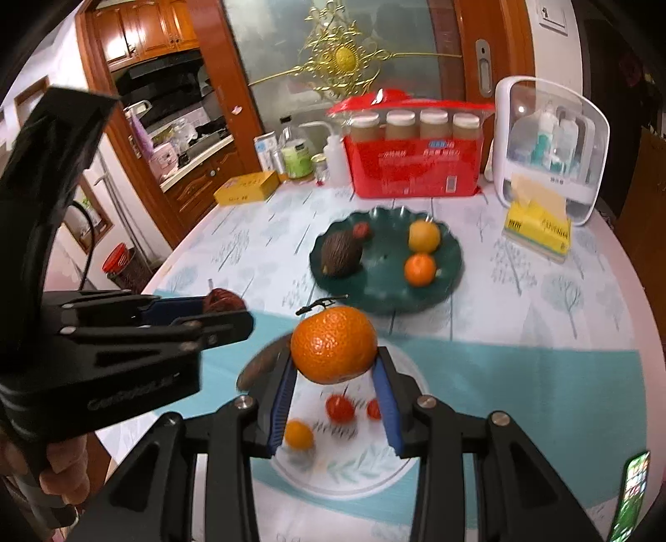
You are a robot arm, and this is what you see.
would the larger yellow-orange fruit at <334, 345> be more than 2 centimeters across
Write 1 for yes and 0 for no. 1
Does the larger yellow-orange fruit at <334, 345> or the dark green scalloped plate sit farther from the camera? Of the larger yellow-orange fruit at <334, 345> and the dark green scalloped plate, the camera is farther from the dark green scalloped plate.
